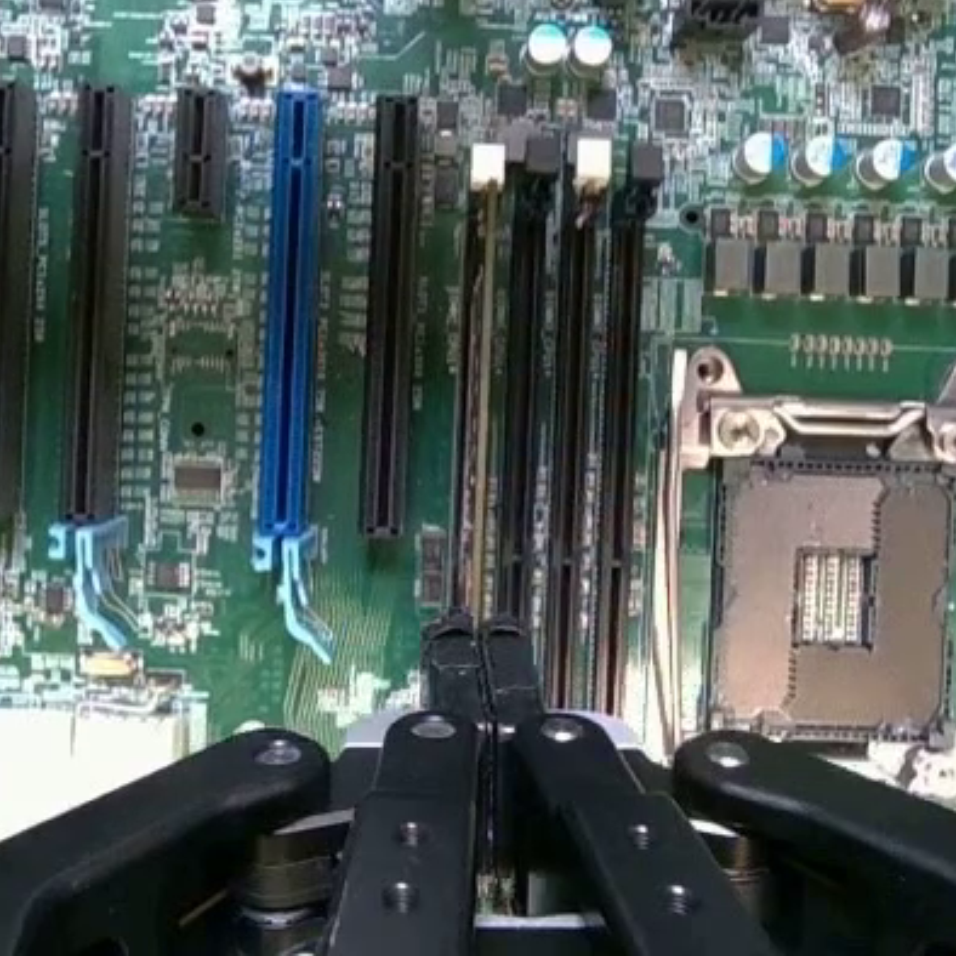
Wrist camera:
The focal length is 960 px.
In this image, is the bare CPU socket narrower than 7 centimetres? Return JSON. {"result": true}
